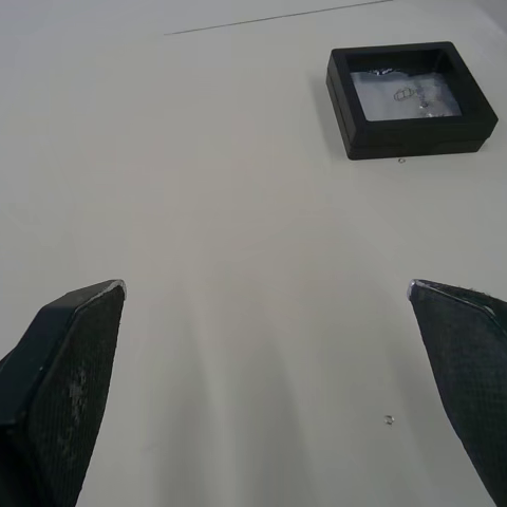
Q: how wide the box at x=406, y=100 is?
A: 2.9 inches
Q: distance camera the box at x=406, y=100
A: 8.7 inches
